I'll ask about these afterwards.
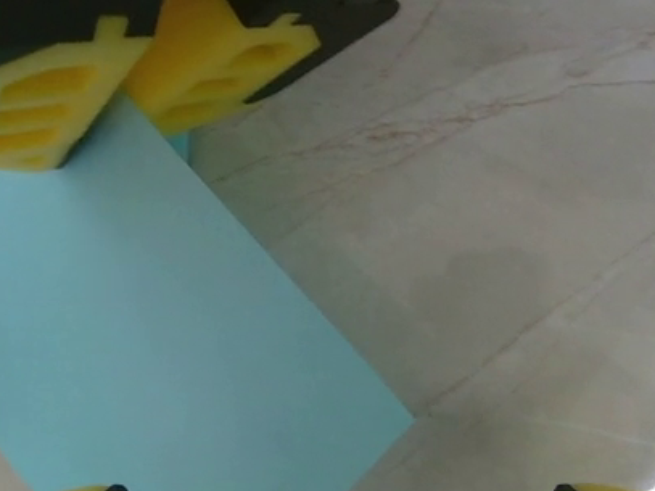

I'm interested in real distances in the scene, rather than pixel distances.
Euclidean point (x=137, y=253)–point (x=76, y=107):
3 centimeters
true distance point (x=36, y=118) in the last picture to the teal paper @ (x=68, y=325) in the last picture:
5 centimeters
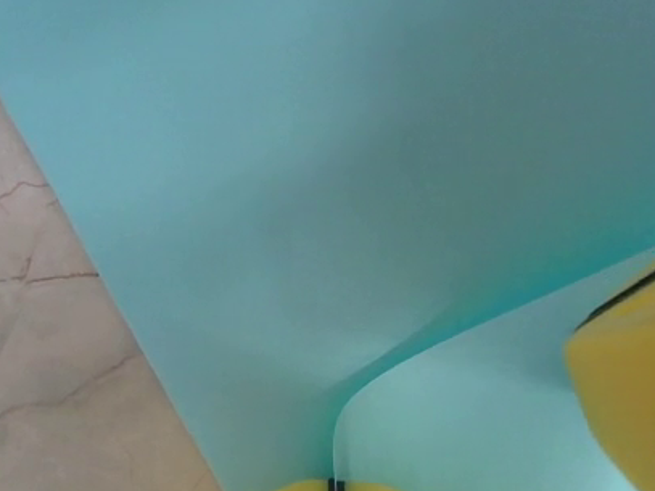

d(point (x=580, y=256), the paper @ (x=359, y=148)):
4 centimeters
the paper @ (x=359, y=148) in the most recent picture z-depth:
9 centimeters
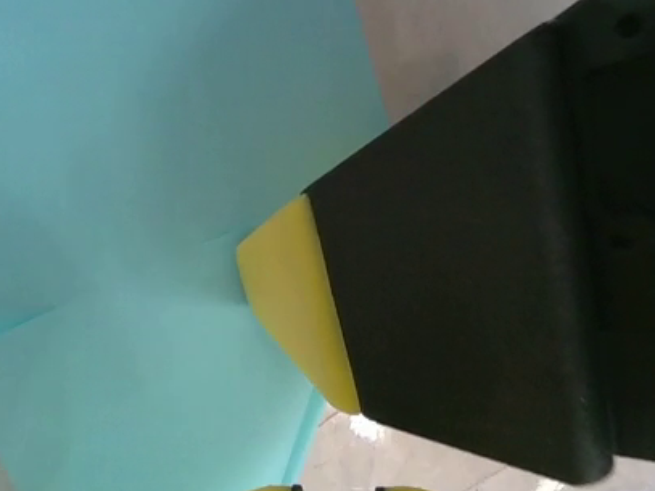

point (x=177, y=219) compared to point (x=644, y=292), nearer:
point (x=644, y=292)
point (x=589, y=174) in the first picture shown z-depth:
13 centimeters
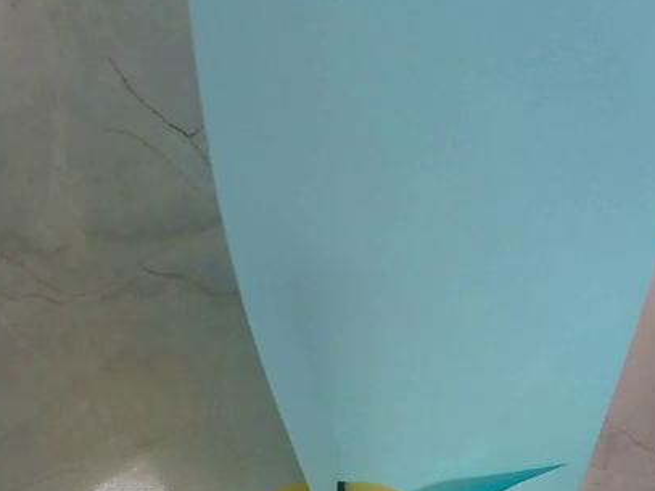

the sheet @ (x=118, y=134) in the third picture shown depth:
11 centimeters
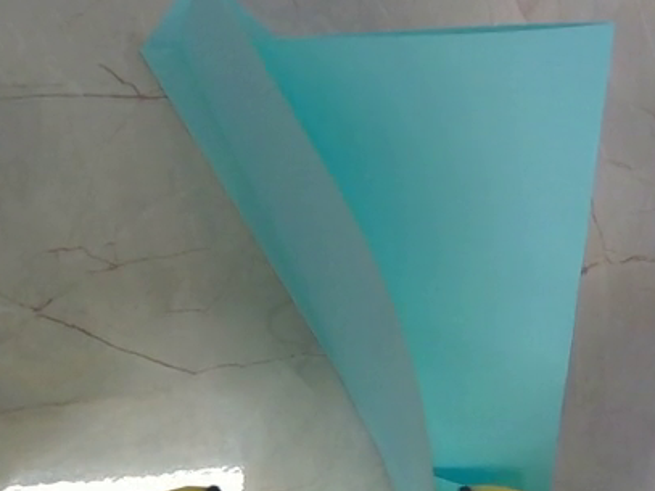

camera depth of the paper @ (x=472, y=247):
12 centimeters
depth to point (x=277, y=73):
11 centimeters
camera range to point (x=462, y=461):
14 centimeters
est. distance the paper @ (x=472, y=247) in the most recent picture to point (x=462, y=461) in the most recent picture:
5 centimeters
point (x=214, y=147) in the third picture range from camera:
12 centimeters
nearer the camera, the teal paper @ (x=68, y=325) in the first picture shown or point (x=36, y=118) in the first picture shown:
point (x=36, y=118) in the first picture shown
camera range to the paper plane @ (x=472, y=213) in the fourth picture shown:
13 centimeters
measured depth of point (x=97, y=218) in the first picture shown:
12 centimeters
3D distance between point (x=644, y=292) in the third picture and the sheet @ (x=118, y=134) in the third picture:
9 centimeters
